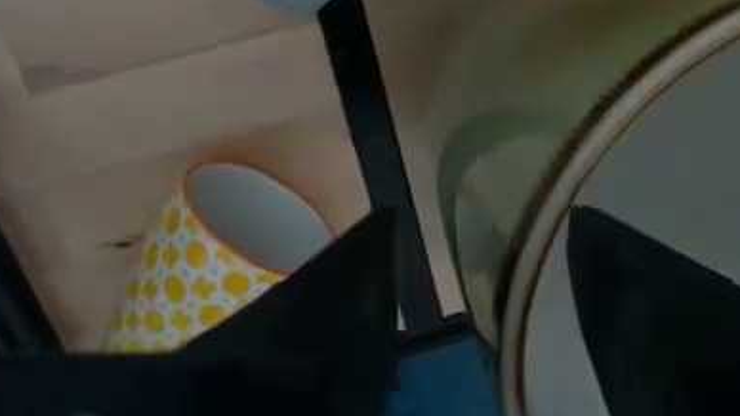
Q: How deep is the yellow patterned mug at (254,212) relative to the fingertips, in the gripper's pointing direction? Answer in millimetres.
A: 217
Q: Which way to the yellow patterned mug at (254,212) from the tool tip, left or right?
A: left
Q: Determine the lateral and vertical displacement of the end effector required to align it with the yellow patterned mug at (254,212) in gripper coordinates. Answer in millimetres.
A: 114 left / 109 down
